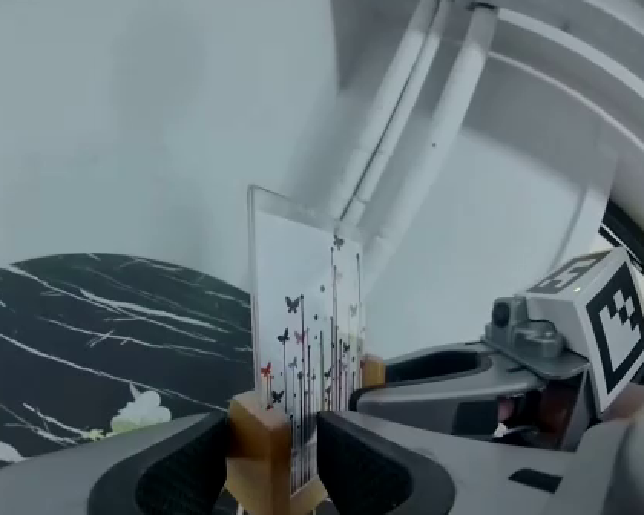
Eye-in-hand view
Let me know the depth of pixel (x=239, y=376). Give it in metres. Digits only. 0.32
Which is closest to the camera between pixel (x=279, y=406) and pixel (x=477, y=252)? pixel (x=279, y=406)
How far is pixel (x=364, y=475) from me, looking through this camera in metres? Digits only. 0.07
